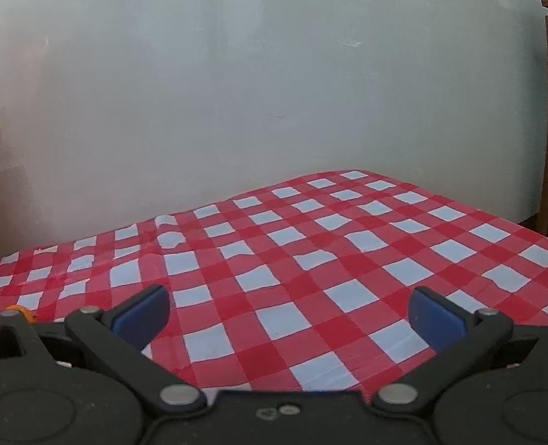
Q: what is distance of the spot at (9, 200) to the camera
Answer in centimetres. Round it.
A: About 42 centimetres.
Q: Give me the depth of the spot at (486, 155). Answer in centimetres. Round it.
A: Approximately 74 centimetres.
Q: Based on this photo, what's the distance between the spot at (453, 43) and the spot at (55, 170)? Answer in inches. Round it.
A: The distance is about 29 inches.
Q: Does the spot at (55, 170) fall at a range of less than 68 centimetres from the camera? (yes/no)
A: Yes
